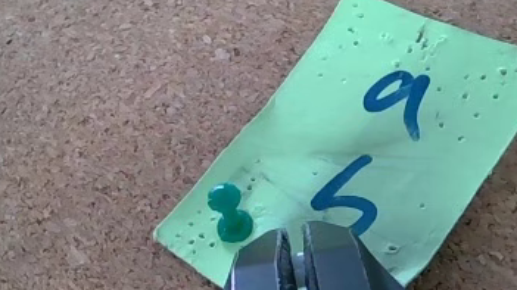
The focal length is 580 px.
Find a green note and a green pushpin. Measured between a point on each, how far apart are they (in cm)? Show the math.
Green note: at (386, 130), depth: about 13.5 cm
Green pushpin: at (229, 214), depth: about 12.5 cm
Gap in the image plane: about 4.2 cm
Depth gap = 13.5 - 12.5 = 1.0 cm
Total distance = sqrt(gap in the image plane^2 + depth gap^2) = sqrt(4.2^2 + 1.0^2) = 4.3 cm
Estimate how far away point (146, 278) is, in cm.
12.8
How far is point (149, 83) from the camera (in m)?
0.151
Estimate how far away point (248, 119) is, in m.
0.143
